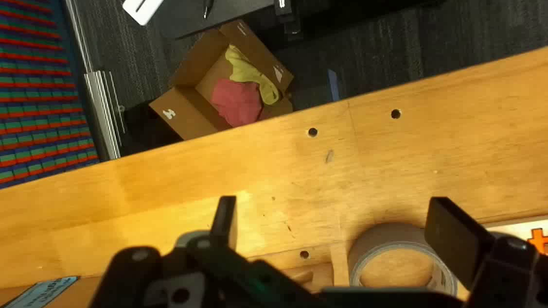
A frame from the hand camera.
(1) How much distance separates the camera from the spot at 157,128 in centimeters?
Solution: It's roughly 137.9 cm from the lens.
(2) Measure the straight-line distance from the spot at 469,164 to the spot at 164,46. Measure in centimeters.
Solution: 121.2 cm
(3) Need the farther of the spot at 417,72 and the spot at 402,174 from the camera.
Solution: The spot at 417,72, by depth.
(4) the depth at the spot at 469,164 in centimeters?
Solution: I'd say 34.2 cm.
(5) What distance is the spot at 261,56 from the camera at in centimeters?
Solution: Close to 111.5 cm.
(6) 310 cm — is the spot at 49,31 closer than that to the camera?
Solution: yes
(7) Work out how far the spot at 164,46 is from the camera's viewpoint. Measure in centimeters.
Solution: Roughly 131.8 cm from the viewpoint.
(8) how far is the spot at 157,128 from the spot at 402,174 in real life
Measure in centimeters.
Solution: That's roughly 118.3 cm.
